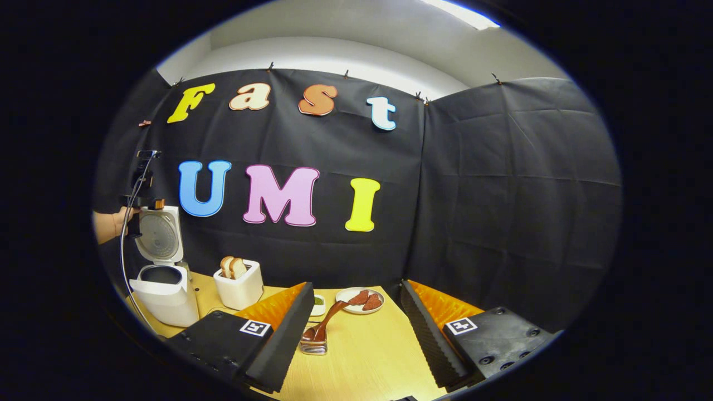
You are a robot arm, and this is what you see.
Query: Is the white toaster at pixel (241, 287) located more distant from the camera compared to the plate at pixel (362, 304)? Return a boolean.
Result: false
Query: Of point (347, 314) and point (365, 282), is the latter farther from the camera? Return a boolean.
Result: true
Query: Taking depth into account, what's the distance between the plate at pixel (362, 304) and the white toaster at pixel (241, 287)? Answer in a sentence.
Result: Between the plate at pixel (362, 304) and the white toaster at pixel (241, 287), the distance is 44.7 centimeters.
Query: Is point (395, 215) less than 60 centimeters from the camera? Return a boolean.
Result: false
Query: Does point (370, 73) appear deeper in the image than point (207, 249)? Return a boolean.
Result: true
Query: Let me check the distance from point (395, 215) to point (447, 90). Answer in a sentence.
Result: The actual distance between point (395, 215) and point (447, 90) is close to 193.6 centimeters.
